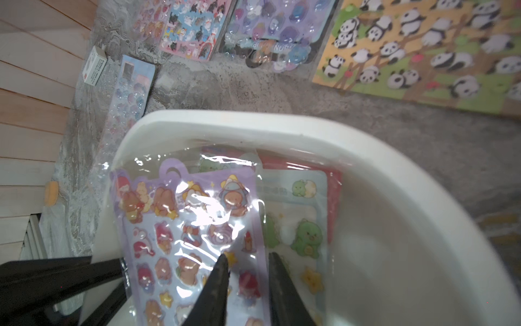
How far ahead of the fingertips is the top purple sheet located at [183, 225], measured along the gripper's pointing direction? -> 1.3 cm.
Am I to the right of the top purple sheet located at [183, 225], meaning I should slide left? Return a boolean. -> True
